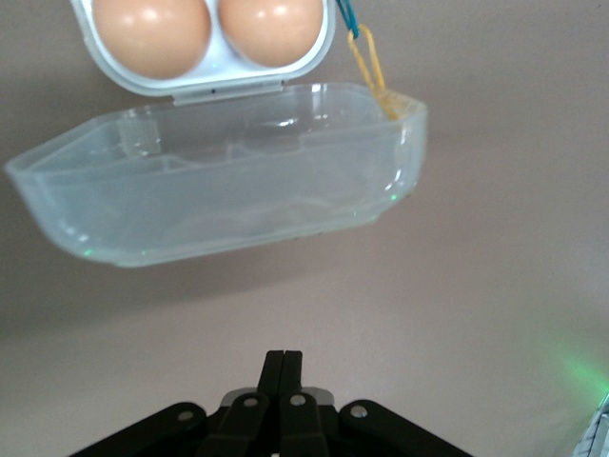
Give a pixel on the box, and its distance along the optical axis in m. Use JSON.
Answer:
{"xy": [219, 181], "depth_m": 0.146}

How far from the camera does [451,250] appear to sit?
0.951 feet

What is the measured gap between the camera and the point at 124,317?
25.6cm

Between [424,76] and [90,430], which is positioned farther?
[90,430]

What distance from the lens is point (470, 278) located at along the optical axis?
0.31 meters

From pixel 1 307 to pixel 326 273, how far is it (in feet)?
0.70

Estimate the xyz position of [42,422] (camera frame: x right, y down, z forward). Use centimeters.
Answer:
(-20.9, 14.9, 28.8)

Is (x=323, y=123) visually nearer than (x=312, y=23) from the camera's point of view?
No

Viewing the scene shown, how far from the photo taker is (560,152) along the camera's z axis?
265 mm

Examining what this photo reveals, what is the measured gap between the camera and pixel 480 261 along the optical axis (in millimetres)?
303

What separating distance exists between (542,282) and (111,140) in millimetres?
361

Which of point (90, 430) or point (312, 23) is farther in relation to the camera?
point (90, 430)

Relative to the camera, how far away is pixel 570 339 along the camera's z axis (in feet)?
1.29

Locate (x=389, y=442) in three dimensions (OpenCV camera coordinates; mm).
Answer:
(21, 55, 95)

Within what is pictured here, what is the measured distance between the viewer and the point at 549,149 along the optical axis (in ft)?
0.85

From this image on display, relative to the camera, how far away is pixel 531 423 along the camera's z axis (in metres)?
0.48

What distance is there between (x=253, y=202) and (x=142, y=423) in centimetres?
8.8

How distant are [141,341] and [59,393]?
7.9 centimetres
